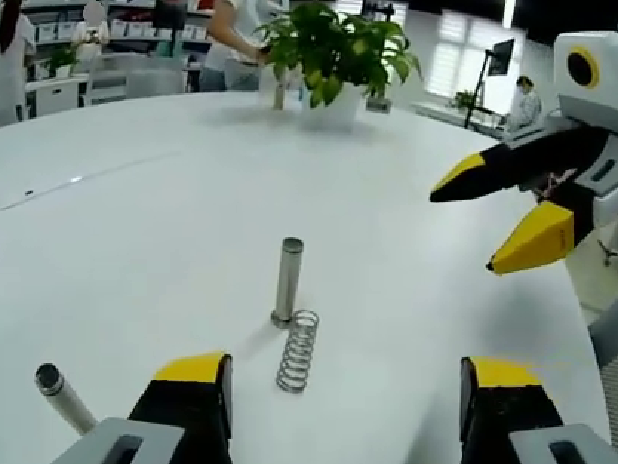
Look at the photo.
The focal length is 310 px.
Does the spring at pixel (297, 350) or the spot at pixel (566, 429) sit farther from the camera?
Answer:
The spring at pixel (297, 350), it's more distant.
Does the spot at pixel (325, 97) or the spot at pixel (390, 135) sit farther from the camera?
Answer:
The spot at pixel (390, 135), it's more distant.
Does the spot at pixel (389, 205) or the spot at pixel (436, 61) sit farther from the camera?
Answer:
The spot at pixel (436, 61), it's more distant.
